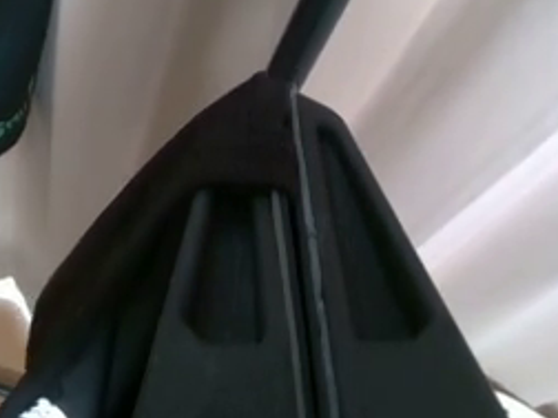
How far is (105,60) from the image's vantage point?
700 mm

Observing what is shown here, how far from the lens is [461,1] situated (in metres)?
0.63

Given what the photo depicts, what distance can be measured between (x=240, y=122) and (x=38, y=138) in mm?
735

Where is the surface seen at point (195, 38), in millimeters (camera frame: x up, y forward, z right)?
(169, 699, -82)

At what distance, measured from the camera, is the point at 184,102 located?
0.76 metres

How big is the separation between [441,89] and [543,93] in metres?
0.10

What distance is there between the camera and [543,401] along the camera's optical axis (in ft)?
3.78

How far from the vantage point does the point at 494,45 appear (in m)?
0.63

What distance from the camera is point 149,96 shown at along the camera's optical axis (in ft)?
2.62

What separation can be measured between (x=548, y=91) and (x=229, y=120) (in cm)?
56.0

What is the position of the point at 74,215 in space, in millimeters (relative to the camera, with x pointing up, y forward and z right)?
(-9, 950, -274)

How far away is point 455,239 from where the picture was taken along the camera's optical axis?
0.84 m

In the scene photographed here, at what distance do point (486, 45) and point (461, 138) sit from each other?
104 millimetres

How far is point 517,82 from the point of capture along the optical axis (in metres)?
0.63

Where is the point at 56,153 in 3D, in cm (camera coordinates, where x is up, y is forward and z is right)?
(6.2, 79.9, -25.2)

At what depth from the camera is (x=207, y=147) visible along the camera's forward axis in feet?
0.37
